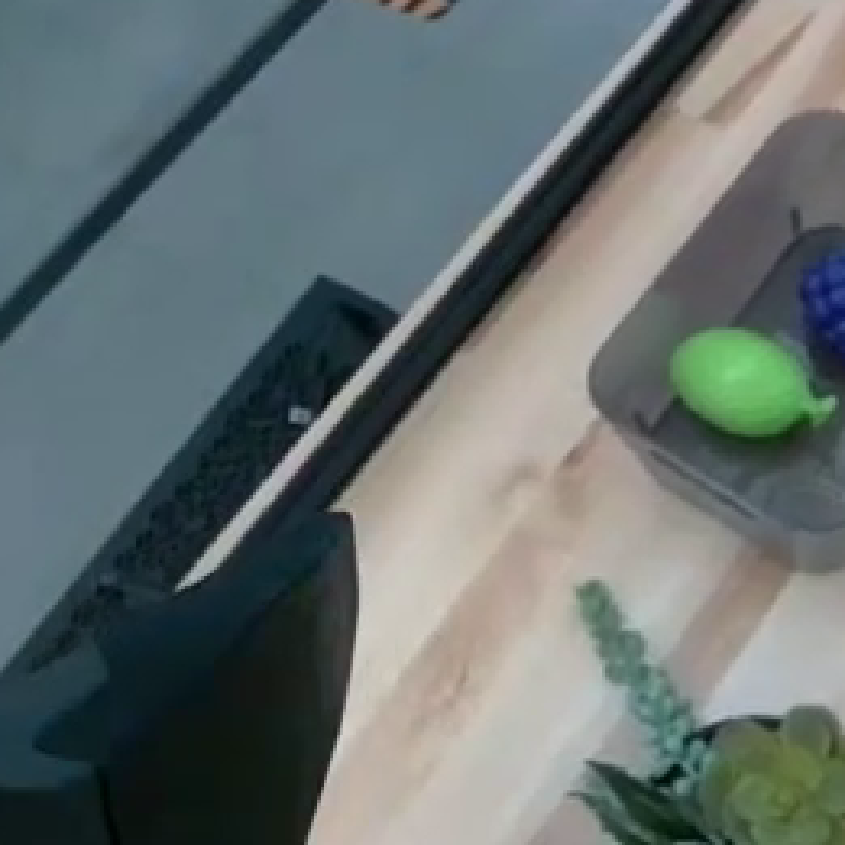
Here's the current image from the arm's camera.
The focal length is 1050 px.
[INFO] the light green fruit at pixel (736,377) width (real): 65 millimetres
